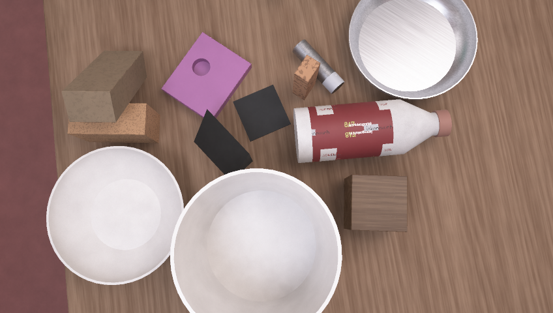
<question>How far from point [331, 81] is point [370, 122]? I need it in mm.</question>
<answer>80</answer>
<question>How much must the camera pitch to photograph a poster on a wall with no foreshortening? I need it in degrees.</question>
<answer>82</answer>
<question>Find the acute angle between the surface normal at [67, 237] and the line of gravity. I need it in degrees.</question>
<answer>47</answer>
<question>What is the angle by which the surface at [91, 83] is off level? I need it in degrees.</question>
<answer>51</answer>
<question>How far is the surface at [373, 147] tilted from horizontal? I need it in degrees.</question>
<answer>49</answer>
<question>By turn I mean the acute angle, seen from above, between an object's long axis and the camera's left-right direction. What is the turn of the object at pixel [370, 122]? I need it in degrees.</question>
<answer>5</answer>
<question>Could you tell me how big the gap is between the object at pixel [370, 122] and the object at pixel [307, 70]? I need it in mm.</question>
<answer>17</answer>
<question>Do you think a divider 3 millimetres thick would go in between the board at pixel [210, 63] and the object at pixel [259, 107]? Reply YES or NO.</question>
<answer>YES</answer>
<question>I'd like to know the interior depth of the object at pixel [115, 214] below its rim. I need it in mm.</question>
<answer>34</answer>
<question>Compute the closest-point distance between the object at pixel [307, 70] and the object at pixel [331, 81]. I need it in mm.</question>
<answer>4</answer>
